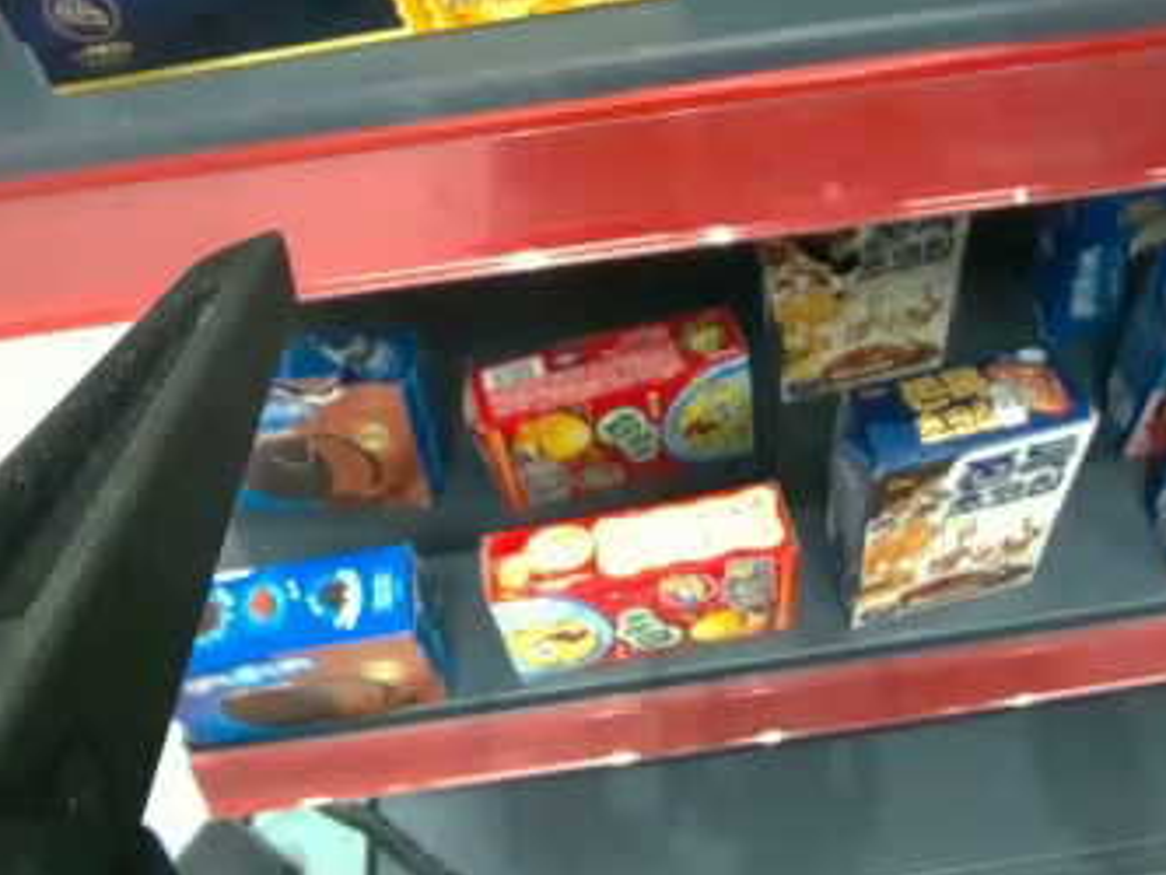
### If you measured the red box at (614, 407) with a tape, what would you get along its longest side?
Probably 14.0 cm.

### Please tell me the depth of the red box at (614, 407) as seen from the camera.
It's about 59.4 cm away.

